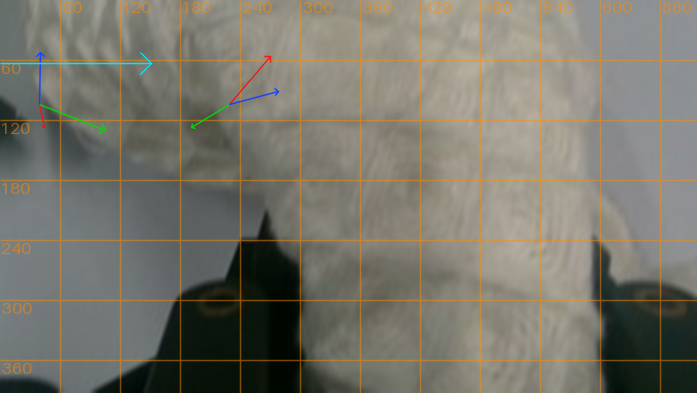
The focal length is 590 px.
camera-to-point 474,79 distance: 7.1 cm
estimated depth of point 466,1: 7.5 cm
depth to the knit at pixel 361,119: 6.9 cm
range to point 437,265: 6.5 cm
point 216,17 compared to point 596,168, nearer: Point 216,17
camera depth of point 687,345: 6.5 cm
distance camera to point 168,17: 7.7 cm
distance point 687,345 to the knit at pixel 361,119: 4.5 cm
